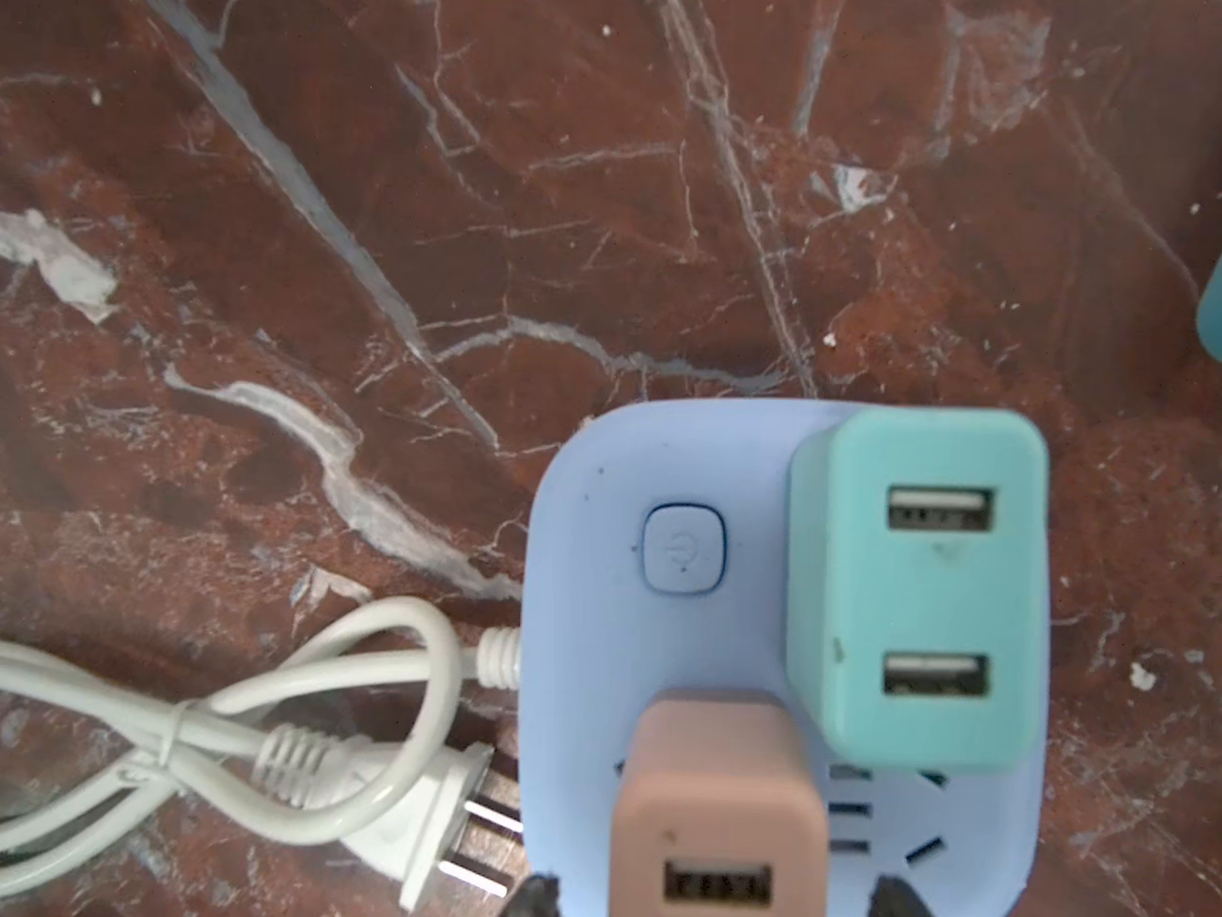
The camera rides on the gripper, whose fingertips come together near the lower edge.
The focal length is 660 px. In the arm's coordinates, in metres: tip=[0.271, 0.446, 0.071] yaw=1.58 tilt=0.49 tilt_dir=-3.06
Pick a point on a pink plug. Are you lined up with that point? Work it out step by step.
Pink plug: pixel (721, 854)
Going straight down, the gripper lands at: (696, 908)
Offset right in the image ≈ 0.004 m
Offset up in the image ≈ 0.015 m
Image right, in the arm's axes = (cos(yaw), sin(yaw)) = (cos(1.58), sin(1.58)) = (-0.009, 1.000)
Image up, in the arm's axes = (-sin(yaw), cos(yaw)) = (-1.000, -0.009)
Move = offset right × image right + offset up × image up = 0.004 × (-0.009, 1.000) + 0.015 × (-1.000, -0.009) = (-0.015, 0.004) m
New position = tip + move = (0.271, 0.446) + (-0.015, 0.004) = (0.256, 0.450) m
Distance to move = √((-0.015)² + 0.004²) = 0.016 m
Lined up (within 0.02 m)? 0.016 < 0.02, so yes
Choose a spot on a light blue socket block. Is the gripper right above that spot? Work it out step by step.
Light blue socket block: pixel (584, 712)
Going straight down, the gripper lands at: (696, 908)
Offset right in the image ≈ -0.022 m
Offset up in the image ≈ 0.019 m
Image right, in the arm's axes = (cos(yaw), sin(yaw)) = (cos(1.58), sin(1.58)) = (-0.009, 1.000)
Image up, in the arm's axes = (-sin(yaw), cos(yaw)) = (-1.000, -0.009)
Move = offset right × image right + offset up × image up = -0.022 × (-0.009, 1.000) + 0.019 × (-1.000, -0.009) = (-0.019, -0.022) m
New position = tip + move = (0.271, 0.446) + (-0.019, -0.022) = (0.252, 0.424) m
Distance to move = √((-0.019)² + (-0.022)²) = 0.029 m
Lined up (within 0.02 m)? 0.029 ≥ 0.02, so no
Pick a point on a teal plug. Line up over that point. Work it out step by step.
Teal plug: pixel (918, 590)
Going straight down, the gripper lands at: (696, 908)
Offset right in the image ≈ 0.026 m
Offset up in the image ≈ 0.044 m
Image right, in the arm's axes = (cos(yaw), sin(yaw)) = (cos(1.58), sin(1.58)) = (-0.009, 1.000)
Image up, in the arm's axes = (-sin(yaw), cos(yaw)) = (-1.000, -0.009)
Move = offset right × image right + offset up × image up = 0.026 × (-0.009, 1.000) + 0.044 × (-1.000, -0.009) = (-0.044, 0.026) m
New position = tip + move = (0.271, 0.446) + (-0.044, 0.026) = (0.227, 0.472) m
Distance to move = √((-0.044)² + 0.026²) = 0.051 m
Lined up already (within 0.02 m)? 0.051 ≥ 0.02, so no
